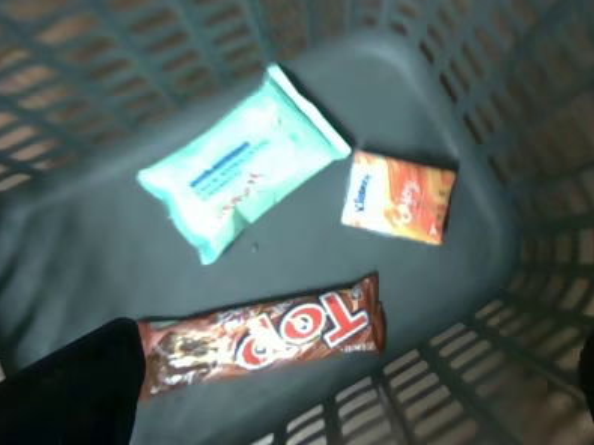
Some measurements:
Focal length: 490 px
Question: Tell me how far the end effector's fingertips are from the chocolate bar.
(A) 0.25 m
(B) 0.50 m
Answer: A

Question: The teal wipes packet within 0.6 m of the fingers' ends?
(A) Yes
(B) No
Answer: A

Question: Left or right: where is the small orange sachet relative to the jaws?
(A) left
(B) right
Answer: B

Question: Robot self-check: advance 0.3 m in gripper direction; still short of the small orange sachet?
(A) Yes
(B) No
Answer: B

